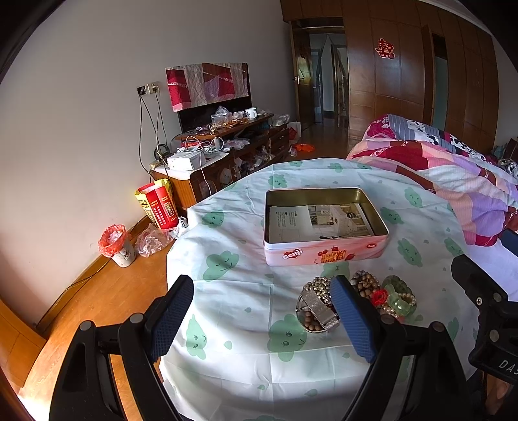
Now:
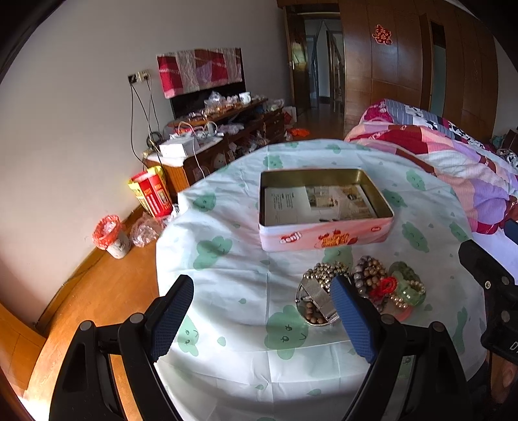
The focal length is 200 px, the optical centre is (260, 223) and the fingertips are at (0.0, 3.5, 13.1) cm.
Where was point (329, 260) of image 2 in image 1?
[327, 274]
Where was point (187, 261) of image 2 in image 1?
[197, 273]
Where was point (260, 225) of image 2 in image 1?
[264, 242]
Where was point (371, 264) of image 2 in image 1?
[364, 278]
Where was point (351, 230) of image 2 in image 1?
[348, 246]
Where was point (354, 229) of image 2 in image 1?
[351, 246]
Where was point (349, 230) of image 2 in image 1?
[346, 246]
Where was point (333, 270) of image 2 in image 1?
[330, 283]
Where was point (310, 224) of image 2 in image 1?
[311, 242]
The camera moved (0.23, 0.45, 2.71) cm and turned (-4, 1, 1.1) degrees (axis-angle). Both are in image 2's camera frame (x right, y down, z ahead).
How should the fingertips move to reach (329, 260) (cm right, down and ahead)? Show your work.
Same point in image 1: (327, 274)
Lens distortion: small
Without the rotation = (327, 274) rotated by (4, -1, -1.1) degrees = (323, 258)
Disparity in x = 323 - 329 = -6 px, too small to triangulate
Depth ≈ 25.8 cm
Right of the camera ≈ 9.4 cm
Down from the camera ≈ 5.1 cm
From the fingertips = (right, down, depth) - fingertips = (9.4, 5.1, 25.8) - (0.0, 3.5, 13.1) = (9.4, 1.6, 12.7) cm
If I closed now, would that point be between the fingertips? no
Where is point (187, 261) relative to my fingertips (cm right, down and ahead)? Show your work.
Same point in image 1: (197, 273)
Lens distortion: small
Without the rotation = (197, 273) rotated by (4, -1, -1.1) degrees = (195, 260)
Disparity in x = 195 - 187 = 8 px, too small to triangulate
Depth ≈ 26.7 cm
Right of the camera ≈ -10.5 cm
Down from the camera ≈ 5.4 cm
From the fingertips = (right, down, depth) - fingertips = (-10.5, 5.4, 26.7) - (0.0, 3.5, 13.1) = (-10.5, 1.9, 13.6) cm
If I closed now, would that point be between the fingertips? no
